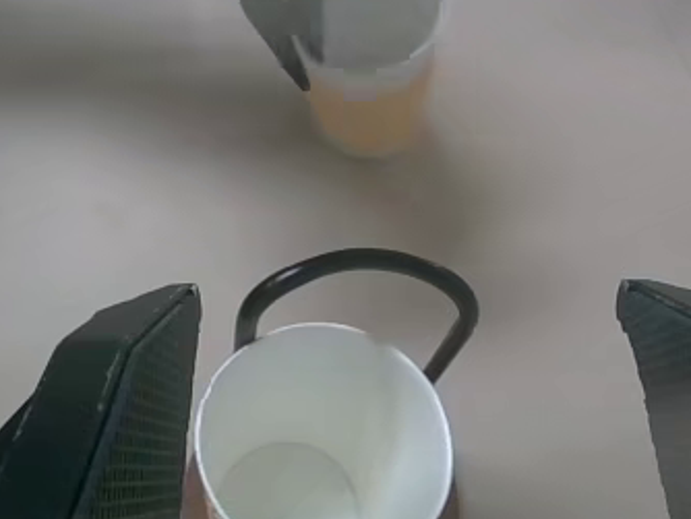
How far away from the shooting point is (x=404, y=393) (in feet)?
0.828

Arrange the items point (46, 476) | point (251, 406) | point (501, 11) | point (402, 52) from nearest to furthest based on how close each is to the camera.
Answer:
point (46, 476), point (251, 406), point (402, 52), point (501, 11)

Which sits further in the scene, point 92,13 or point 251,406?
point 92,13

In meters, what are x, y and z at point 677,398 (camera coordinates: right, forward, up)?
(0.036, 0.088, -0.015)

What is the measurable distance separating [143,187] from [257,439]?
0.130 m

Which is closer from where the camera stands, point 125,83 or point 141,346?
point 141,346

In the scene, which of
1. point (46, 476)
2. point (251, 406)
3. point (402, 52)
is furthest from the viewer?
point (402, 52)

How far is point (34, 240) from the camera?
352mm

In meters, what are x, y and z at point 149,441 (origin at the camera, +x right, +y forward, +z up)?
(-0.019, 0.079, -0.018)

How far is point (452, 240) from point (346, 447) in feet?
0.371

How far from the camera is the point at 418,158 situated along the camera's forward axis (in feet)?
1.291

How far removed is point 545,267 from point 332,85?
0.424ft

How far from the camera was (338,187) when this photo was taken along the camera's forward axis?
1.248ft

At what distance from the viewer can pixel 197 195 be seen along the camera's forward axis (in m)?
0.370

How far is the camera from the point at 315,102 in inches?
14.22

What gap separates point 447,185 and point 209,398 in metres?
0.187

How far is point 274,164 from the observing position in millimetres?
382

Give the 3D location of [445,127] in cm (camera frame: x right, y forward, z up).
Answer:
(5.0, 40.5, 6.6)

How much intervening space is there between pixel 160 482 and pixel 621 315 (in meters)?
0.060

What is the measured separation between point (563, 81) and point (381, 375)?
239mm

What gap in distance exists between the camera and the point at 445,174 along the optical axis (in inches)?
15.40

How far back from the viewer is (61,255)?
1.150 feet

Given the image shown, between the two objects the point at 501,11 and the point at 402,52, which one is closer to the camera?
the point at 402,52
